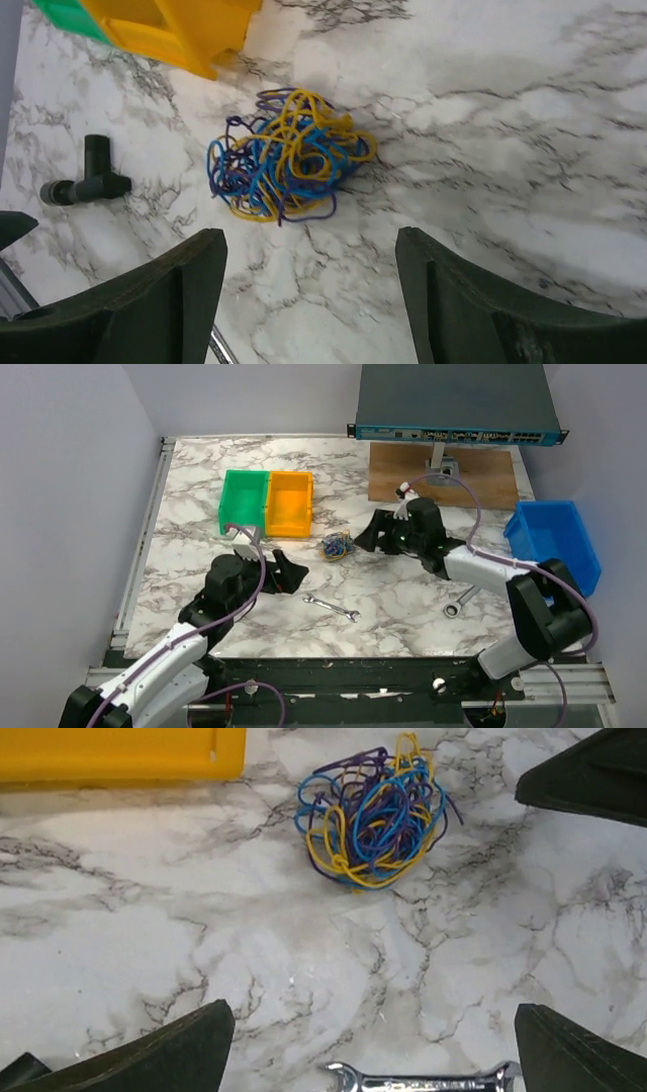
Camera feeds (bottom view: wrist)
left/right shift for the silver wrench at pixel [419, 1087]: 0.019 m right
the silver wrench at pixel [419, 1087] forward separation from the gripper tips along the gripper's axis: 0.043 m
